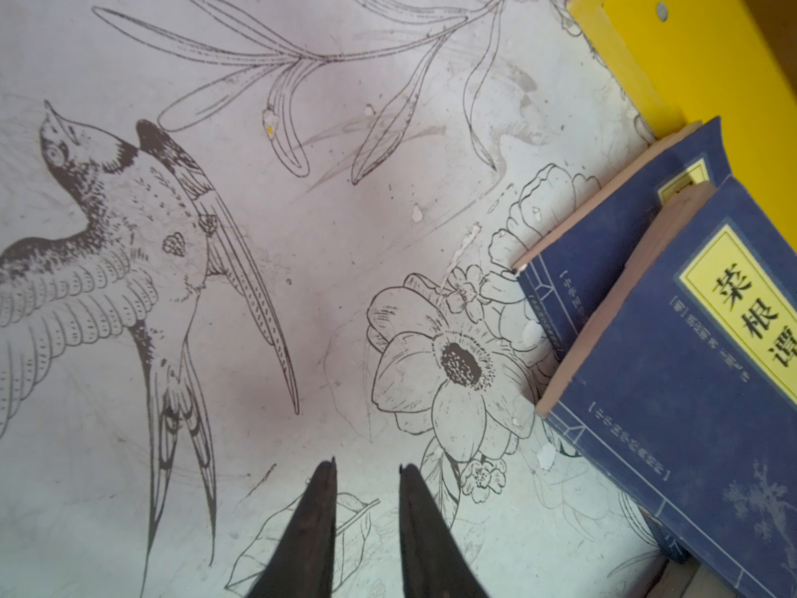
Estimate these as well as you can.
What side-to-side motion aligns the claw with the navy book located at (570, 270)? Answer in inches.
right: 3.9 in

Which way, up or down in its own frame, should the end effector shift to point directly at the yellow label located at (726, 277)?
up

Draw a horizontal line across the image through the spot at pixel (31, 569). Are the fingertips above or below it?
above

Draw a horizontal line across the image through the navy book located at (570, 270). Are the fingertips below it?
yes

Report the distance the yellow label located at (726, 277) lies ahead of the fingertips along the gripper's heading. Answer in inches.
3.0 in

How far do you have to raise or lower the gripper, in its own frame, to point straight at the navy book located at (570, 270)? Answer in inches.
up: 1.0 in

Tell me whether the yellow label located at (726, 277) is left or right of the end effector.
right

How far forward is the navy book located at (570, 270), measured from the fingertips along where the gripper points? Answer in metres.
0.085 m

